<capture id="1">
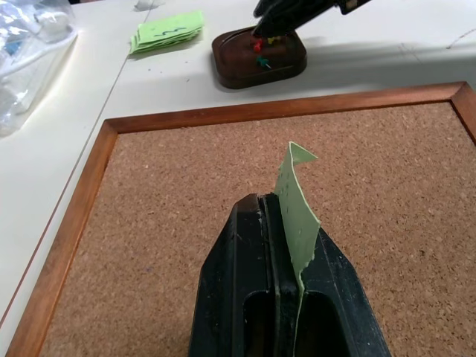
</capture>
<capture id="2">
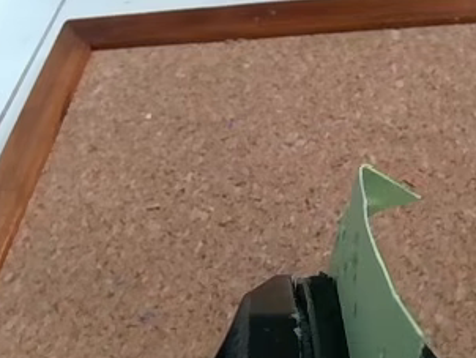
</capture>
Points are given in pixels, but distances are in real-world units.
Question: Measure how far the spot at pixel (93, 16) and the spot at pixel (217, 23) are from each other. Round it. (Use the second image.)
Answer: Approx. 8 centimeters

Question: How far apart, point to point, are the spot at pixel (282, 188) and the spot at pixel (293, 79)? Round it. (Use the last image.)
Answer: Approx. 5 centimeters

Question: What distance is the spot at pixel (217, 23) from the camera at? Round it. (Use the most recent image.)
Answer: Approx. 25 centimeters

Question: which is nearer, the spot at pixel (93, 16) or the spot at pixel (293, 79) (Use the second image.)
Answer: The spot at pixel (293, 79)

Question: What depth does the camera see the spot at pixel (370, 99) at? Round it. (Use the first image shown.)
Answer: Approx. 23 centimeters

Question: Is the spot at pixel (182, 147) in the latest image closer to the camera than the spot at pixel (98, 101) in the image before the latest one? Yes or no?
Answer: Yes

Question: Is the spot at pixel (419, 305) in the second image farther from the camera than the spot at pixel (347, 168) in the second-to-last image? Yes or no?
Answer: No

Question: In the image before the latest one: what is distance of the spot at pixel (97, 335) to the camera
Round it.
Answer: Approx. 15 centimeters

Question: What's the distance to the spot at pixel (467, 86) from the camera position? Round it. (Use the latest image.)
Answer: Approx. 20 centimeters

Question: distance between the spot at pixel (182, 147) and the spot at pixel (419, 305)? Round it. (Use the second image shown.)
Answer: Approx. 10 centimeters

